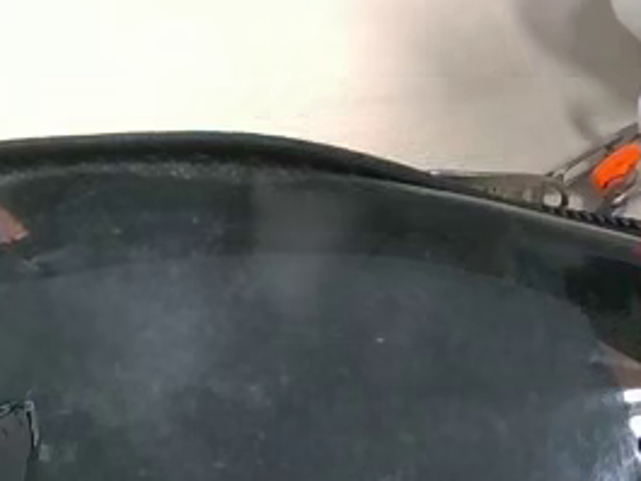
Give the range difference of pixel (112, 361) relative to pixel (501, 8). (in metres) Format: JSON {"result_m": -0.083}
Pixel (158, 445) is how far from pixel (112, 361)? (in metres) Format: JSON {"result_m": 0.013}
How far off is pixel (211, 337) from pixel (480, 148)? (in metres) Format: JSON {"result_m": 0.069}
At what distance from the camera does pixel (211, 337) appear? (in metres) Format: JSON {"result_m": 0.112}
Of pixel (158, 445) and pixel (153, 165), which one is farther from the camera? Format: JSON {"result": "pixel (153, 165)"}
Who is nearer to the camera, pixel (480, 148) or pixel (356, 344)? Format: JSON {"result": "pixel (356, 344)"}
